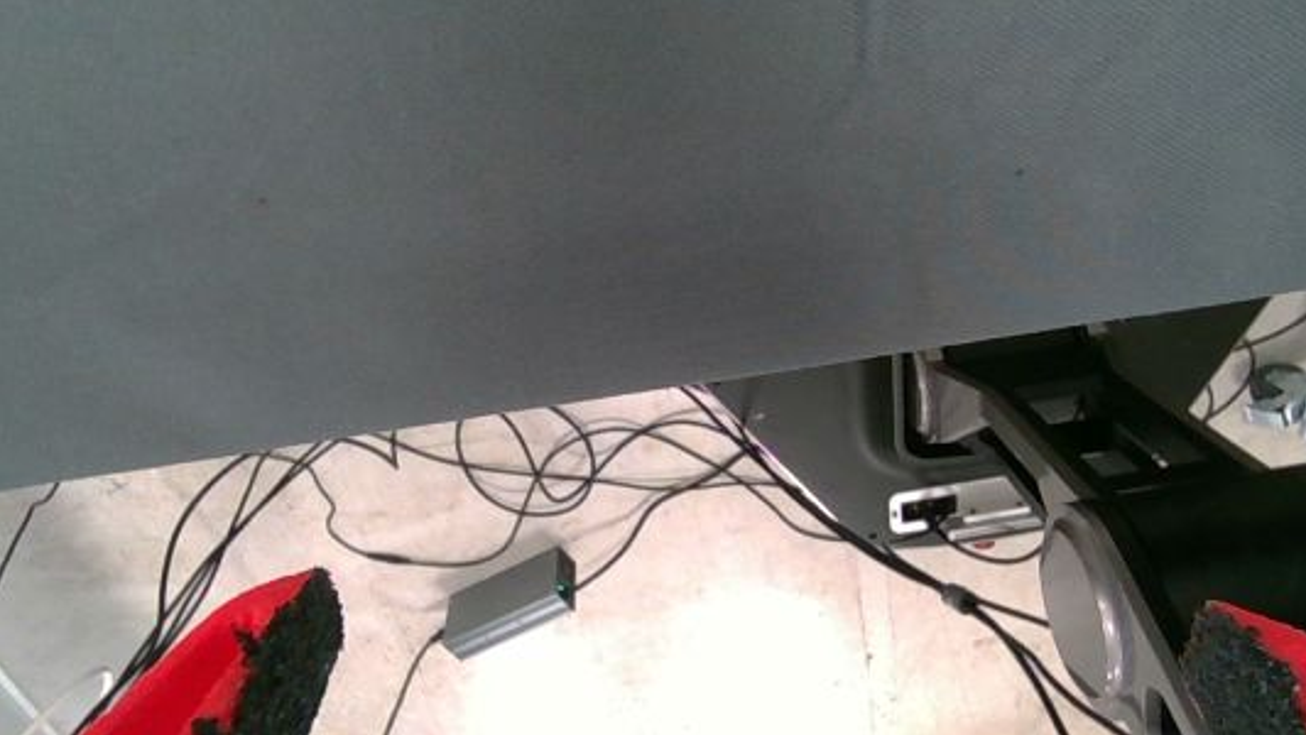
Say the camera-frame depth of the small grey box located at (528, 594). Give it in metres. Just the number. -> 1.393
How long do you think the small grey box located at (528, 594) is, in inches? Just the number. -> 8.6
